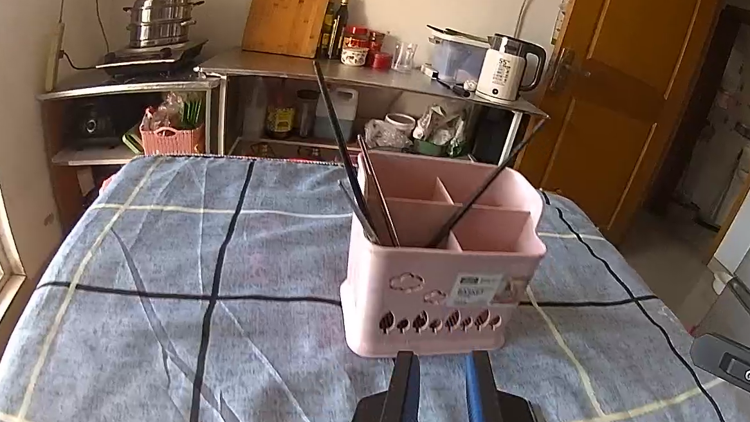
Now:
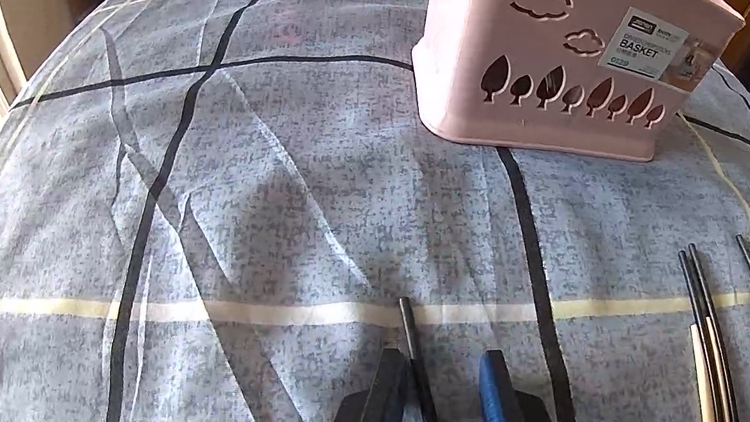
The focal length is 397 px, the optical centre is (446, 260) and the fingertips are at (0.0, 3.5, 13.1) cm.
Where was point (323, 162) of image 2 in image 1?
[295, 375]
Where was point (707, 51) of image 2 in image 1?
[519, 280]
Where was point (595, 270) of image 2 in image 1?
out of view
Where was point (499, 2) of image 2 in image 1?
[383, 288]
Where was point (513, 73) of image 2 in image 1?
[397, 319]
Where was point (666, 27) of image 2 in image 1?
[486, 277]
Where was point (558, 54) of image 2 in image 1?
[421, 305]
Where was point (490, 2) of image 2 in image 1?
[378, 288]
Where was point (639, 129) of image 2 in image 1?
[486, 332]
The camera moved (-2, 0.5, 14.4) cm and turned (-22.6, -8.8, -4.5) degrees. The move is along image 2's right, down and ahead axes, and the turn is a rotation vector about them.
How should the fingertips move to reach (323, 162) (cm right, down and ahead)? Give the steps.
Same point in image 1: (295, 375)
Lens distortion: too large to triangulate
Depth by eye ≈ 16.0 cm
Right of the camera ≈ -5.2 cm
Down from the camera ≈ -4.2 cm
Offset = (right, down, depth) − fingertips = (-5.2, -4.2, 16.0) − (0.0, 3.5, 13.1) = (-5.2, -7.7, 2.9) cm
Between the fingers? no
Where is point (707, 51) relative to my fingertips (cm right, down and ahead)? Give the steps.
Same point in image 1: (519, 280)
Lens distortion: too large to triangulate
Depth by eye ≈ 14.6 cm
Right of the camera ≈ 13.1 cm
Down from the camera ≈ -10.5 cm
Offset = (right, down, depth) − fingertips = (13.1, -10.5, 14.6) − (0.0, 3.5, 13.1) = (13.1, -14.0, 1.5) cm
Between the fingers? no
